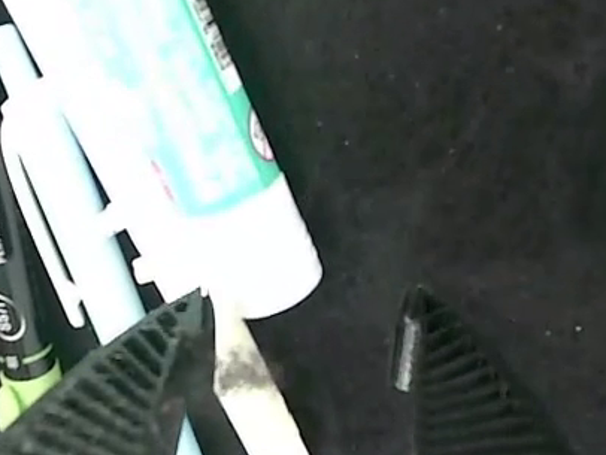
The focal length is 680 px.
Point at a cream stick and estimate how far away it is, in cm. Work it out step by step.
Location: (248, 424)
Edge pixels: (224, 410), (276, 385)
Span in the image = sqrt((276 - 224)^2 + (410 - 385)^2) = 58 px
Real span ≈ 1.3 cm
Depth = focal length * real span / span in the image = 680 * 1.3 / 58 = 15.2 cm
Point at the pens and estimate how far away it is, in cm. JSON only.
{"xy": [78, 245], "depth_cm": 13.0}
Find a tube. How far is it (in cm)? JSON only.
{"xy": [152, 66], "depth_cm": 10.8}
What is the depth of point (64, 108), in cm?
11.9
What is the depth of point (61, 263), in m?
0.135
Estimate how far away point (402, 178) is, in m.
0.131
